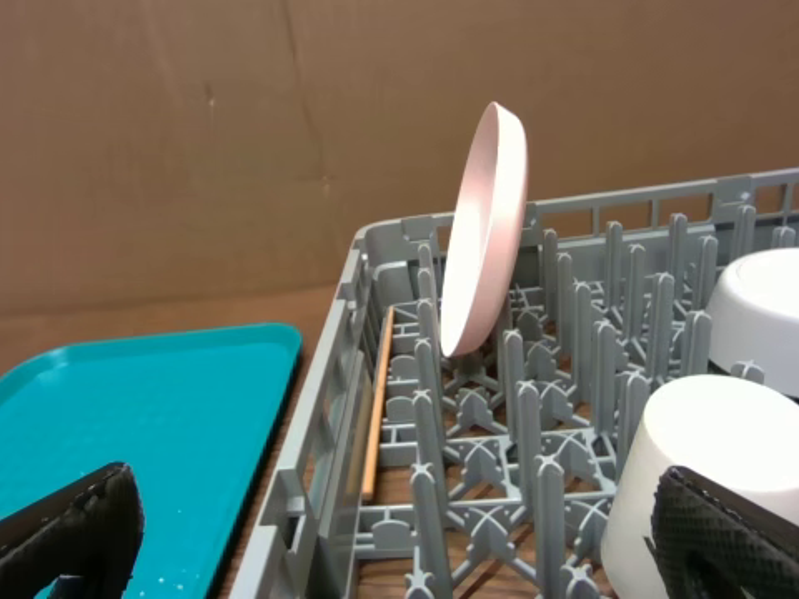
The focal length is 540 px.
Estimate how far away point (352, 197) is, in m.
0.60
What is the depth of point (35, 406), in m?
0.49
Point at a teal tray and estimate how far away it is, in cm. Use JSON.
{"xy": [160, 401], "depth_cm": 47.2}
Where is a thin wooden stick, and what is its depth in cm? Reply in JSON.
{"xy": [387, 338], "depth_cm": 47.3}
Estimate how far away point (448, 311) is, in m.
0.46
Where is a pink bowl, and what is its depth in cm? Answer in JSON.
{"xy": [471, 315], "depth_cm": 32.9}
